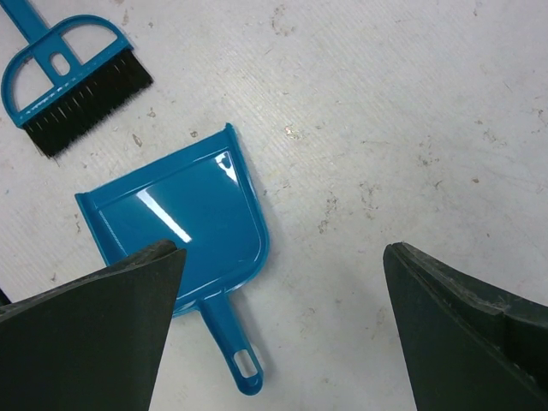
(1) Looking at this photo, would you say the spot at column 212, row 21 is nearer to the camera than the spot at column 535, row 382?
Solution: No
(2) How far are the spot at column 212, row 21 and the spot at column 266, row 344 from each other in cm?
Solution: 25.5 centimeters
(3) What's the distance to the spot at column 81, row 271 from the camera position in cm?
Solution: 29.3 centimeters
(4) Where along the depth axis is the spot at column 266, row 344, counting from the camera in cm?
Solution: 28.4 centimeters
